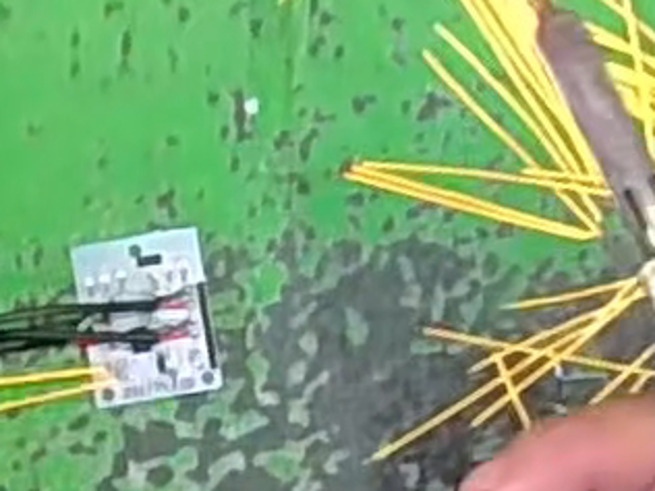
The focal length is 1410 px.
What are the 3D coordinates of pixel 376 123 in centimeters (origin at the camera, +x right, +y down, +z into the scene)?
(1.0, -2.5, 28.7)

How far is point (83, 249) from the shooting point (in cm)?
27.5

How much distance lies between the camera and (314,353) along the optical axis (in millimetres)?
285

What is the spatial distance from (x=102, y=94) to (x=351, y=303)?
65mm

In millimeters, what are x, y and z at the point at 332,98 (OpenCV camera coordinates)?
(1, -29, 285)

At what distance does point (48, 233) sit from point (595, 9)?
120 millimetres

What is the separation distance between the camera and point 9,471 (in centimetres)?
27.4

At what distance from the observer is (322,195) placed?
28.5 centimetres

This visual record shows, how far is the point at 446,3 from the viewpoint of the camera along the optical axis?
11.38 inches

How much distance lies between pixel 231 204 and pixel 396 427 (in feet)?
0.187

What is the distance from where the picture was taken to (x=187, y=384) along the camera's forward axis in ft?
0.904

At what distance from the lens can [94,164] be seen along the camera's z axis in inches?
10.87

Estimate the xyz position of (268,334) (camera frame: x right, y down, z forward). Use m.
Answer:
(-0.012, 0.018, 0.283)

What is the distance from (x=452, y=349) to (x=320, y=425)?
0.103 ft

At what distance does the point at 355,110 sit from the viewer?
28.7 cm

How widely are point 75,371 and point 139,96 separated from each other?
0.056m

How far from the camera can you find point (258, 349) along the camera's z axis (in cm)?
28.3

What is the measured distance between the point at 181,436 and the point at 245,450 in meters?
0.013
